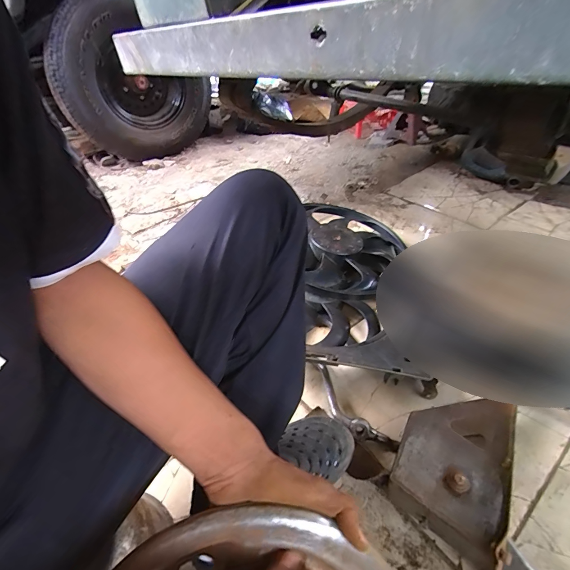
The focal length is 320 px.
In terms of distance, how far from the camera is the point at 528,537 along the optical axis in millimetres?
429

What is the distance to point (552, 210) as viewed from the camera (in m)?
0.936

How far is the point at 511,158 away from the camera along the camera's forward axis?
51.0cm

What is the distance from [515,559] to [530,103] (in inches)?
22.56

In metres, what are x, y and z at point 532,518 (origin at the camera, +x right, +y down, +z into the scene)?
(0.333, 0.314, 0.442)

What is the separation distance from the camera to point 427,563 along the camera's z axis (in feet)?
1.396

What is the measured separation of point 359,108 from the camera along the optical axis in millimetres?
1022

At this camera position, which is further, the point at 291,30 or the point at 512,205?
the point at 512,205

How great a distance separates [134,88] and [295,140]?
0.780 metres

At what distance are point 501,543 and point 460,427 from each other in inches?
7.06

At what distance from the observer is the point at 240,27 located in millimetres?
573

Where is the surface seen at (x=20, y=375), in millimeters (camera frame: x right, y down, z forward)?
(-181, 62, 224)

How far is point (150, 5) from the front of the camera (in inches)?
33.21

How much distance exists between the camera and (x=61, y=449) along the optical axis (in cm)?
27.5

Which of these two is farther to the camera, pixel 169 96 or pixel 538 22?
pixel 169 96

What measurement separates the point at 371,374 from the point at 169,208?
1.011 m

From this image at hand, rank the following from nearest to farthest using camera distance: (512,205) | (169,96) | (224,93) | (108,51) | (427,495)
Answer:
1. (427,495)
2. (224,93)
3. (512,205)
4. (108,51)
5. (169,96)

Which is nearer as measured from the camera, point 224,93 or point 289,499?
point 289,499

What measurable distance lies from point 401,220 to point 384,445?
716 millimetres

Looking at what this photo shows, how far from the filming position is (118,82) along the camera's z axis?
1391 mm

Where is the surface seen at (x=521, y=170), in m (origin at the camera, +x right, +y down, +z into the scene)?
(0.401, -0.194, 0.545)

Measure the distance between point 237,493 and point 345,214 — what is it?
784 millimetres

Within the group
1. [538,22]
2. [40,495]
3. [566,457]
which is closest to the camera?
[40,495]
